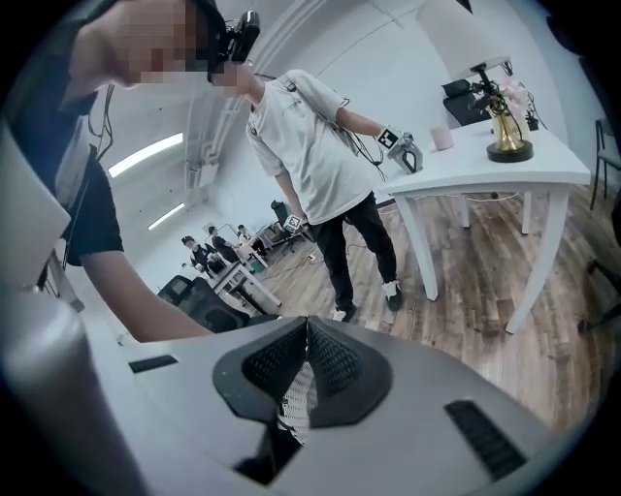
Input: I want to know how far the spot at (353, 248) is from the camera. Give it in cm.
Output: about 178.1 cm
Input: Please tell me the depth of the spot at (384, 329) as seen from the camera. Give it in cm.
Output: about 79.3 cm
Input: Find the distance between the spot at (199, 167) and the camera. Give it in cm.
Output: about 267.1 cm
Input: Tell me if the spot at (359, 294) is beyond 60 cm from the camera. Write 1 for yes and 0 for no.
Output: 1
